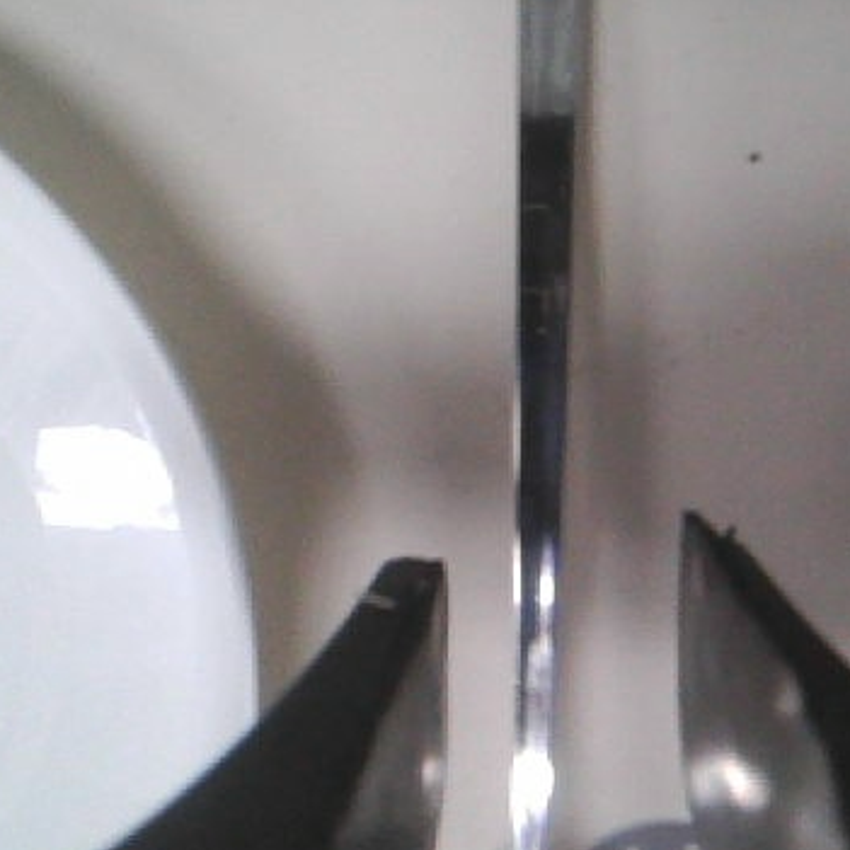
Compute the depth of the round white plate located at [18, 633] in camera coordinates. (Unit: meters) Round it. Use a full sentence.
The camera sees the round white plate located at [18, 633] at a depth of 0.17 meters.

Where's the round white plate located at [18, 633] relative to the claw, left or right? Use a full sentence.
For alignment with the round white plate located at [18, 633], the direction of travel is left.

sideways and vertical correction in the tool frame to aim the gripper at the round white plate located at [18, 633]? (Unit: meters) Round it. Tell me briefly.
Go 0.08 meters to the left and 0.03 meters down.

